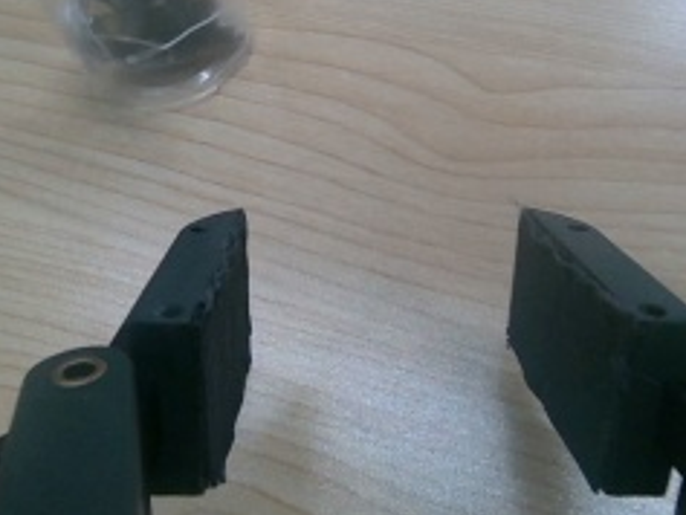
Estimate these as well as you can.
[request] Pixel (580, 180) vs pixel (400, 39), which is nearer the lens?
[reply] Pixel (580, 180)
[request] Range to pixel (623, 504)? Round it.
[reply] Approximately 4 in
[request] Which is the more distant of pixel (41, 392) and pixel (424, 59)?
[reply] Pixel (424, 59)
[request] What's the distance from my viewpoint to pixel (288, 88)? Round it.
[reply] Approximately 7 in
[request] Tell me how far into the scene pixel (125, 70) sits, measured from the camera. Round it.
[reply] Approximately 6 in
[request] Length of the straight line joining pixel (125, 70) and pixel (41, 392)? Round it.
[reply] Approximately 5 in
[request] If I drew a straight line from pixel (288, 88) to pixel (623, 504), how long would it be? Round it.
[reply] Approximately 5 in
